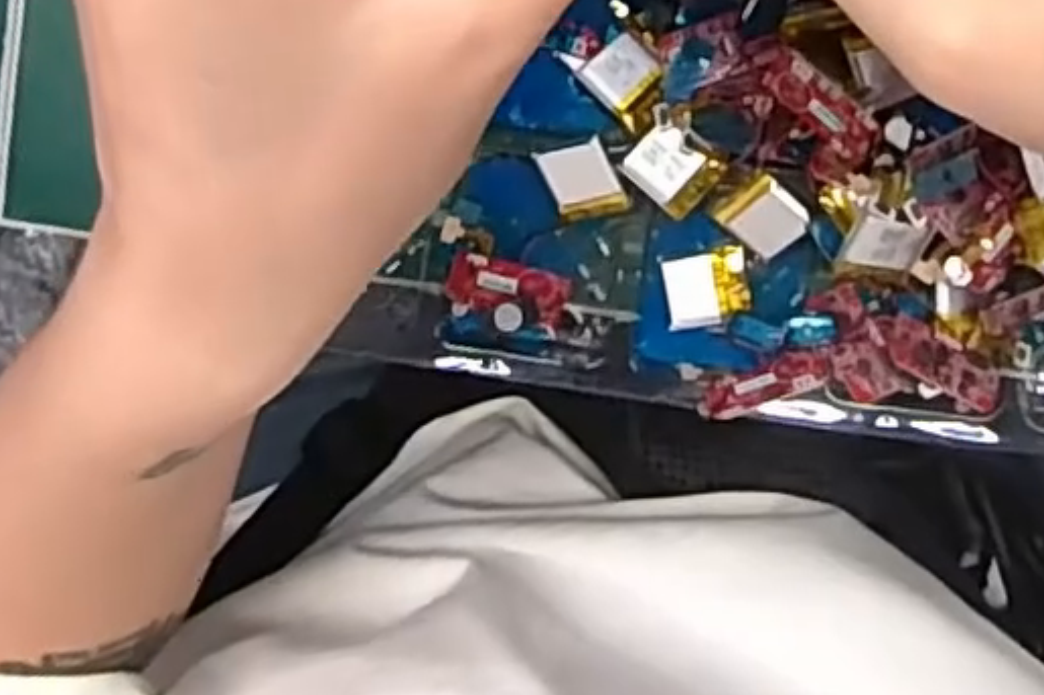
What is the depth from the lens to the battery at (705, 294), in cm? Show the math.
Opposite edges: (664, 296), (748, 284)
Actual span across the line of sight ≈ 2.2 cm
Apparent span = √((748 - 664)² + (296 - 284)²) = 85 px
Focal length ≈ 1210 px
Distance from the camera = focal length × actual span / apparent span = 1210 × 2.2 / 85 = 31.3 cm
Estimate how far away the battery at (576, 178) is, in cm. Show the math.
Opposite edges: (566, 146), (599, 216)
Actual span across the line of sight ≈ 1.9 cm
Apparent span = √((599 - 566)² + (216 - 146)²) = 77 px
Distance from the camera = focal length × actual span / apparent span = 1210 × 1.9 / 77 = 29.9 cm
